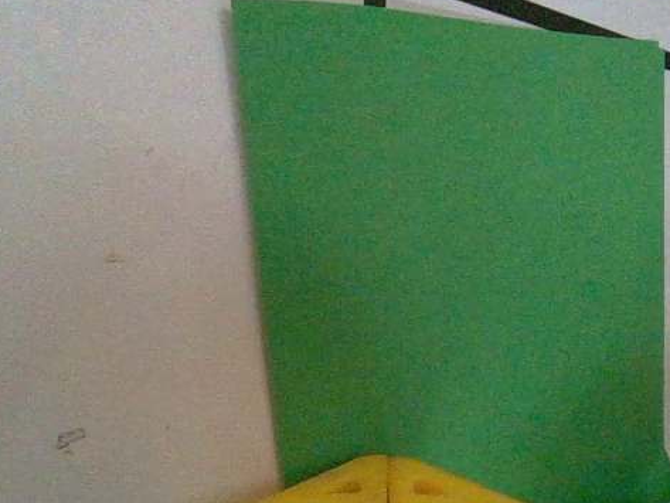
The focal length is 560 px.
Q: Give the depth of the bright green upright rectangle at <461, 252> relative to the camera.
A: 98mm.
Q: In this image, which is closer: pixel <575, 21> or pixel <299, 72>?
A: Pixel <299, 72>.
Q: What's the z-distance of pixel <240, 305> from the camera?
A: 80mm.
Q: whether pixel <599, 302> is farther from the viewer than pixel <16, 352>
(yes/no)
A: Yes.
Q: I'd like the distance from the camera to pixel <342, 295>.
A: 87mm.
Q: Need depth of pixel <572, 118> from the camera.
A: 109mm.
Q: What's the length of the vector from the bright green upright rectangle at <461, 252> to pixel <572, 118>?
A: 38mm.
